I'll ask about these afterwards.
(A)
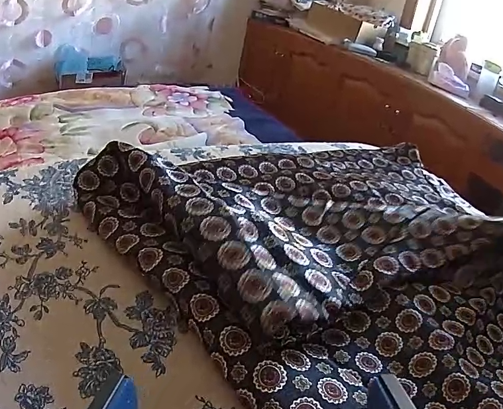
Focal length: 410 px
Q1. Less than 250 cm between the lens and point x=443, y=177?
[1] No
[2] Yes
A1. [2]

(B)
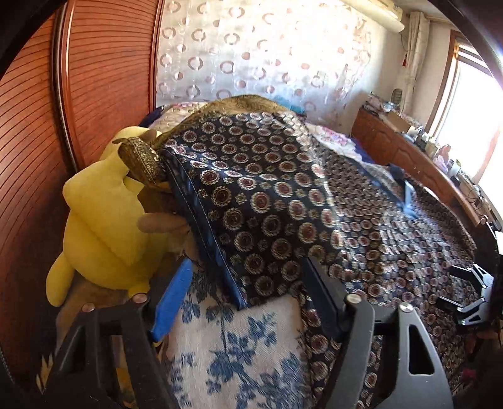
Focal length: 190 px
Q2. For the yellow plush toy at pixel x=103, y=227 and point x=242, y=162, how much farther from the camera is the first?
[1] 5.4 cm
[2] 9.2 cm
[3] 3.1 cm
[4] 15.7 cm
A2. [1]

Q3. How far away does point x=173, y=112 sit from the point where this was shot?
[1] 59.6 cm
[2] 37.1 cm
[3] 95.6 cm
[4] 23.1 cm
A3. [3]

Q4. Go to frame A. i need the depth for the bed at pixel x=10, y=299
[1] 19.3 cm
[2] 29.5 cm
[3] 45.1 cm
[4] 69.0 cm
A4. [1]

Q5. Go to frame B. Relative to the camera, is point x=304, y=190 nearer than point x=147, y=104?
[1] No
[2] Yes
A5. [2]

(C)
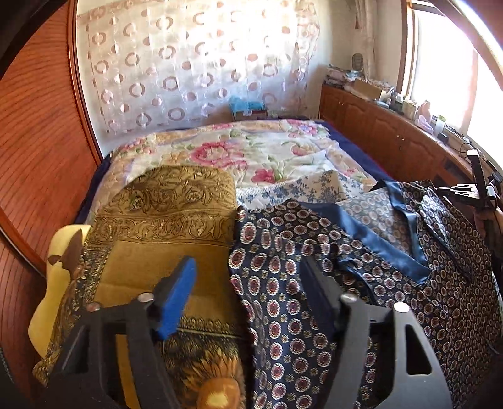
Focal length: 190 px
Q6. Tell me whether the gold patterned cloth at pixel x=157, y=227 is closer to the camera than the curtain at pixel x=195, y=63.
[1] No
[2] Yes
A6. [2]

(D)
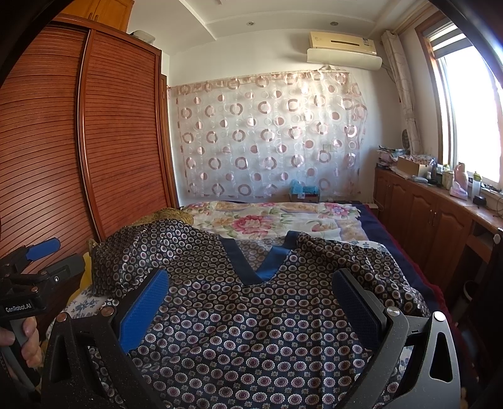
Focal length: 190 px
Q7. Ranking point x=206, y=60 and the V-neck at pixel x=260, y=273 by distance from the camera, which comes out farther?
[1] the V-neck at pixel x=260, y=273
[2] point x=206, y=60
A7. [2]

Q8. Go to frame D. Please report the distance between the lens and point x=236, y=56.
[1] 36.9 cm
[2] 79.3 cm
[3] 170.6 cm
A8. [3]

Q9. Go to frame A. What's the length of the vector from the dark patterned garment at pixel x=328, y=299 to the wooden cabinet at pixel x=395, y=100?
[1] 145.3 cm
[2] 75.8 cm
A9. [1]

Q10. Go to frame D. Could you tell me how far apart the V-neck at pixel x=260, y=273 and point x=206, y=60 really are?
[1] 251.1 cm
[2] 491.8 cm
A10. [1]

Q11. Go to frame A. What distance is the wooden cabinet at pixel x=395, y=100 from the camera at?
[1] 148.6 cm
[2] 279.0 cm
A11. [1]

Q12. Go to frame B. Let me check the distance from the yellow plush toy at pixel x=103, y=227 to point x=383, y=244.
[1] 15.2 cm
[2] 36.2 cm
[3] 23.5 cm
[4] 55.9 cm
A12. [2]

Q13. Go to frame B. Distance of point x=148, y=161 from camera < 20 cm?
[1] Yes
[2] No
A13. [1]

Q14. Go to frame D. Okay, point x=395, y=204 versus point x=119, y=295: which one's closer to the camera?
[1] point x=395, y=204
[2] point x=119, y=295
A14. [2]

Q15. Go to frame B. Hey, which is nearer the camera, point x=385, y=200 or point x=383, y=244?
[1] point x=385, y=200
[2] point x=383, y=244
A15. [2]

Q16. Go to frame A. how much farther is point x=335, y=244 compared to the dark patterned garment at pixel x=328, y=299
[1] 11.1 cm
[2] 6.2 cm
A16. [2]

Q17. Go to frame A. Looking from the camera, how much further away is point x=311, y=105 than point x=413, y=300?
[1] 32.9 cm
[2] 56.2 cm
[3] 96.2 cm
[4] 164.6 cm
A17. [4]

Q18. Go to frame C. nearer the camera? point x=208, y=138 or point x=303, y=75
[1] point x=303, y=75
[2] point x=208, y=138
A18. [2]

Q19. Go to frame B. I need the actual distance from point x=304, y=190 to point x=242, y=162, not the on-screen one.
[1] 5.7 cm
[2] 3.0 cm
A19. [1]

